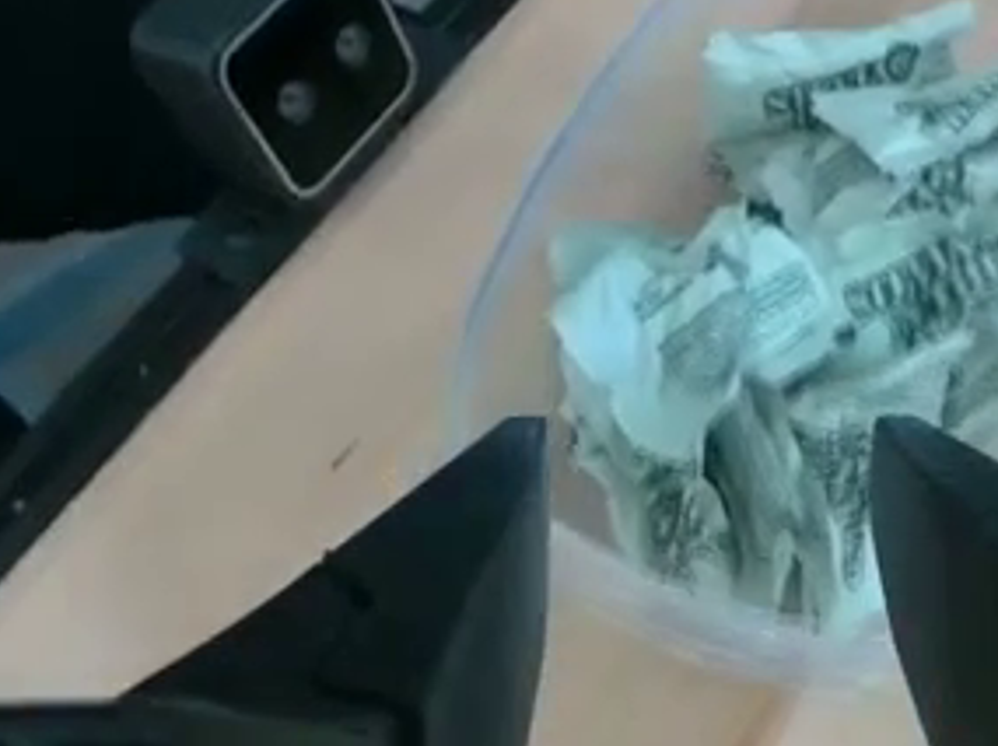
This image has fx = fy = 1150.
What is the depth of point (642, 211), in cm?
24.7
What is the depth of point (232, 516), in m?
0.219
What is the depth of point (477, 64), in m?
0.277
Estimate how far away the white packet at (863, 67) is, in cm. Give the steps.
Actual size ≈ 4.5 cm
Edges: (708, 89), (951, 56)
Size in pixels = √((951 − 708)² + (89 − 56)²) = 245 px
Distance from the camera = focal length × actual size ÷ size in pixels = 1150 × 4.5 ÷ 245 = 21.1 cm
